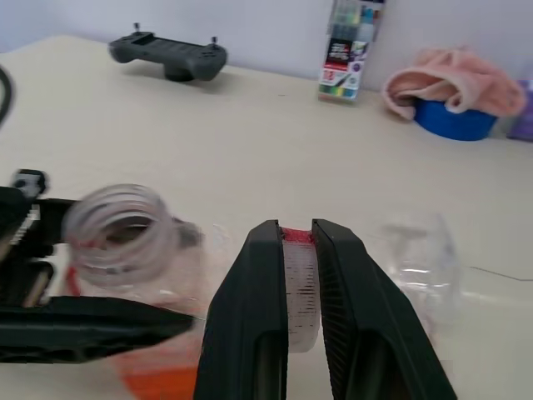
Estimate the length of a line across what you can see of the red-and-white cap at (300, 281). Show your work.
Real size ≈ 3.3 cm
Edge pixels: (297, 230), (306, 351)
Size in the image = √((306 − 297)² + (351 − 230)²) = 121 px
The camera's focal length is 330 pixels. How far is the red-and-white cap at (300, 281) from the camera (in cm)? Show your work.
Depth = focal length × real size / size in the image = 330 × 3.3 / 121 = 9.0 cm
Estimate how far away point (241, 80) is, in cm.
61.5
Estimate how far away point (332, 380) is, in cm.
7.0
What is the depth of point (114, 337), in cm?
10.8
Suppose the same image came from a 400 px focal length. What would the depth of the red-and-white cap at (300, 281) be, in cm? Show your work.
Depth = focal length × real size / size in the image = 400 × 3.3 / 121 = 10.9 cm
